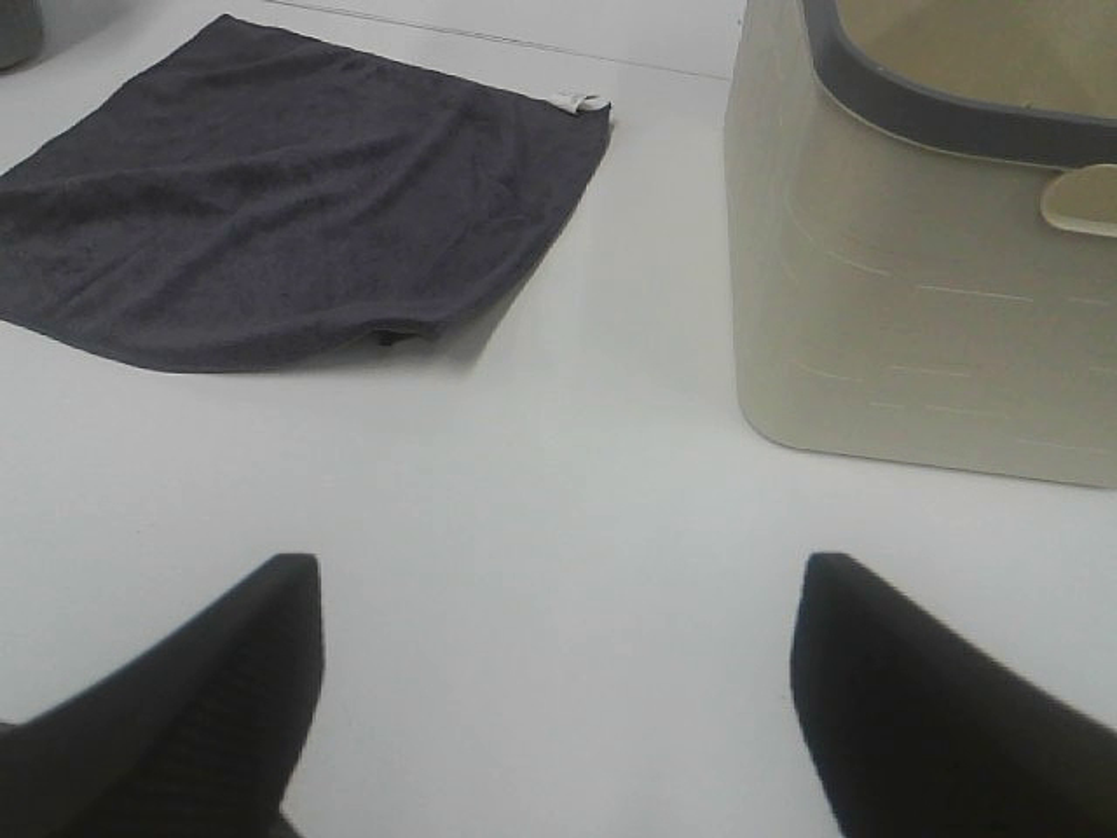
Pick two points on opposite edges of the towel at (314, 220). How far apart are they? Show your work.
Real span ≈ 32.8 cm
Edge pixels: (26, 157), (534, 268)
Span in pixels = √((534 − 26)² + (268 − 157)²) = 520 px
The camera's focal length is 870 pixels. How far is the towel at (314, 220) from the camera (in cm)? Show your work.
Distance = focal length × real span ÷ span in pixels = 870 × 32.8 ÷ 520 = 54.9 cm
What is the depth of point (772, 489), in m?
0.44
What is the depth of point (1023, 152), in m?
0.29
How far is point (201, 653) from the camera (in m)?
0.09
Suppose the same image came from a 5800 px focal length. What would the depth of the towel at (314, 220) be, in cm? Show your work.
Distance = focal length × real span ÷ span in pixels = 5800 × 32.8 ÷ 520 = 365.8 cm
